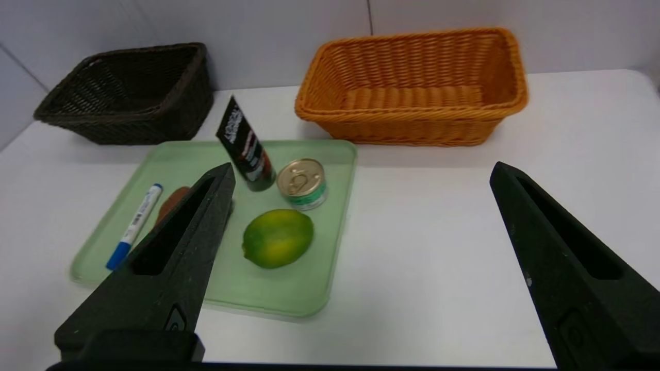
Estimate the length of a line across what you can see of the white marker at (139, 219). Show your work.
Real size ≈ 14.0 cm
Opposite edges: (111, 269), (159, 184)
Apparent size = sqrt((159 - 111)^2 + (269 - 184)^2) = 98 px
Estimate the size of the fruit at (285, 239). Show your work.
Real size ≈ 7.7 cm
Opposite edges: (243, 239), (312, 239)
Apparent size = 312 - 243 = 69 px
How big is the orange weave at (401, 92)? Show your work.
Real size ≈ 28.4 cm
Opposite edges: (296, 100), (525, 83)
Apparent size = sqrt((525 - 296)^2 + (100 - 83)^2) = 230 px
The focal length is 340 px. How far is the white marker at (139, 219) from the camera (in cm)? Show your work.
Distance = focal length * real size / apparent size = 340 * 14.0 / 98 = 48.6 cm
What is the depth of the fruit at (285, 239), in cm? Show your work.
Distance = focal length * real size / apparent size = 340 * 7.7 / 69 = 37.9 cm
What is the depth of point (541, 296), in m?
0.09
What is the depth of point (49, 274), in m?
0.47
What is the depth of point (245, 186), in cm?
49.6
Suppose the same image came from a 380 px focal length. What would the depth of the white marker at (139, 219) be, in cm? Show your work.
Distance = focal length * real size / apparent size = 380 * 14.0 / 98 = 54.3 cm
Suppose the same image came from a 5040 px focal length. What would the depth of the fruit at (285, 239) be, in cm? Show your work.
Distance = focal length * real size / apparent size = 5040 * 7.7 / 69 = 562.4 cm
